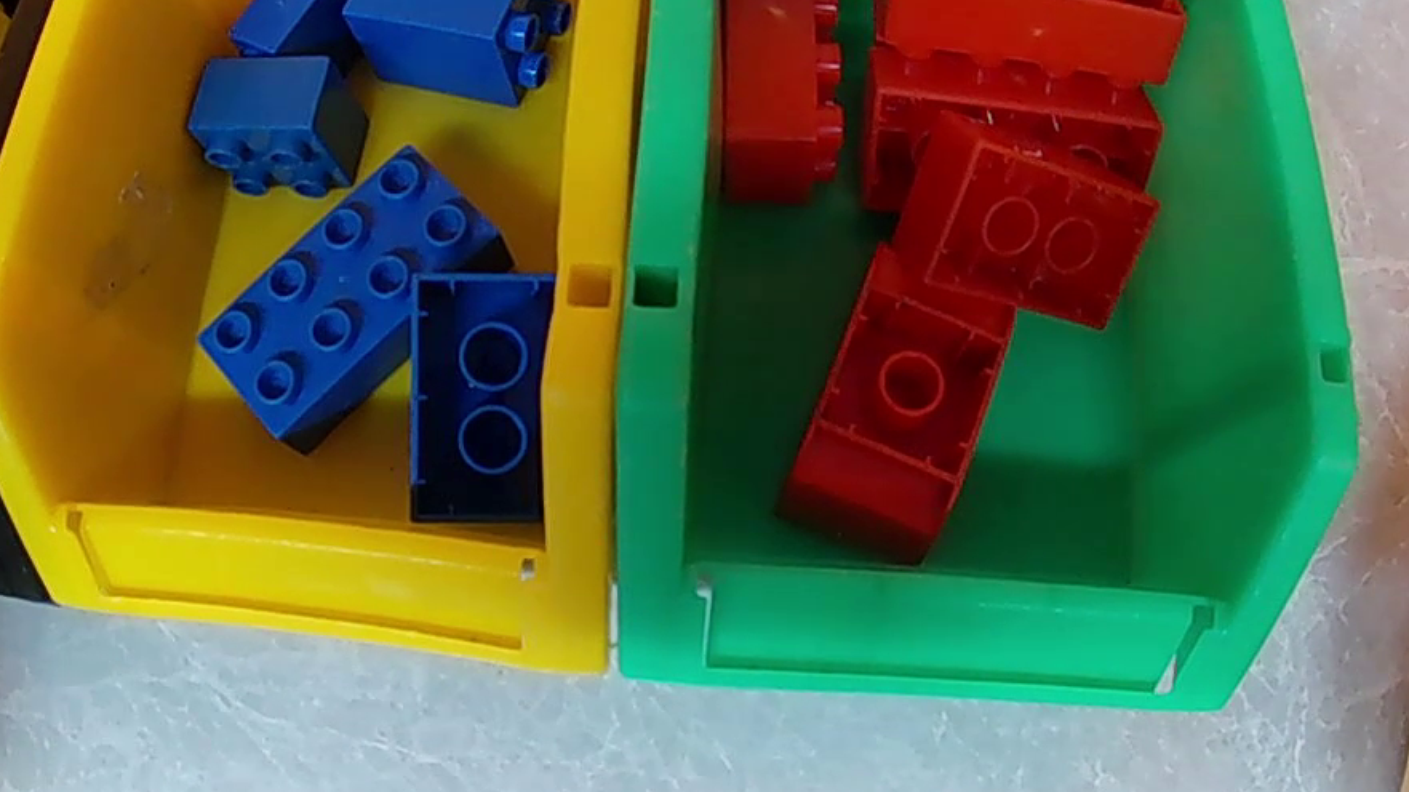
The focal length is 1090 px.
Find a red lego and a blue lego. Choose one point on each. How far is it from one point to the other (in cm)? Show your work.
Red lego: at (882, 464), depth: about 19.8 cm
Blue lego: at (320, 328), depth: about 22.2 cm
Offset in the image plane: about 11.4 cm
Depth offset = 22.2 - 19.8 = 2.4 cm
Straight-line distance = sqrt(offset in the image plane^2 + depth offset^2) = sqrt(11.4^2 + 2.4^2) = 11.6 cm
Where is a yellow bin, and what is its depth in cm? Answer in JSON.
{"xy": [128, 431], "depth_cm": 22.2}
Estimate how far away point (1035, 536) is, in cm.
21.3
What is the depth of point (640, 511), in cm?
16.5
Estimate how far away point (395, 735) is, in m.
0.229
